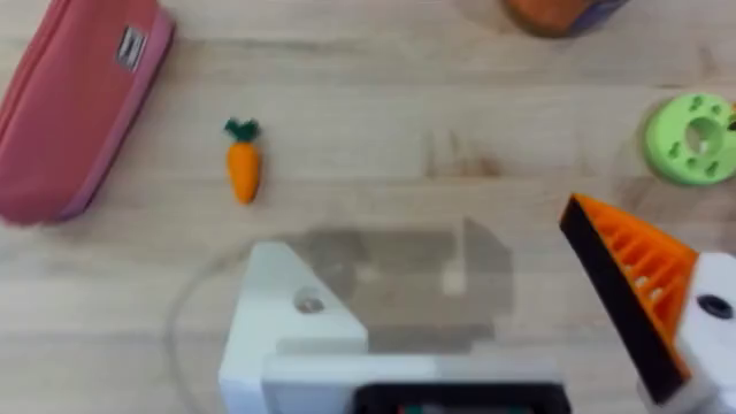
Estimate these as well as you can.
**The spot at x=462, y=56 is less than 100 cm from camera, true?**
yep

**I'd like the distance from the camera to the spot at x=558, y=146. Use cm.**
~43.3 cm

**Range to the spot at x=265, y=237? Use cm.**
~40.5 cm

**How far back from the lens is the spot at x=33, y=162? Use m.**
~0.351 m

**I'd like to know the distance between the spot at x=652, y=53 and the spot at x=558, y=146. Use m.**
~0.157 m

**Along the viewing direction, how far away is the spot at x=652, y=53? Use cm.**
~45.7 cm

